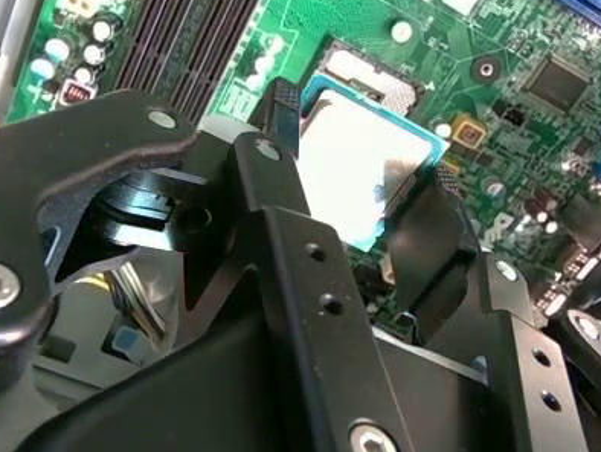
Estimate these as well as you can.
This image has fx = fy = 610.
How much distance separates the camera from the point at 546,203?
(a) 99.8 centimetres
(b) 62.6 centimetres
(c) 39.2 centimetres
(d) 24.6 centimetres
d

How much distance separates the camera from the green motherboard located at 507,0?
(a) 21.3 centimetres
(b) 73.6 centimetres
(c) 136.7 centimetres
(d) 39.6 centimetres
a

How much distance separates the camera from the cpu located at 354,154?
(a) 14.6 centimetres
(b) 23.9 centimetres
a

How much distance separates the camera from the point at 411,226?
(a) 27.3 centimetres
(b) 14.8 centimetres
b

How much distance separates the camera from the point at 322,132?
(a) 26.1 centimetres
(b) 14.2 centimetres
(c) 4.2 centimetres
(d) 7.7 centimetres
b

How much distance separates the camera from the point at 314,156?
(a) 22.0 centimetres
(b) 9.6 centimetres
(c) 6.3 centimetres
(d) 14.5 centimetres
d

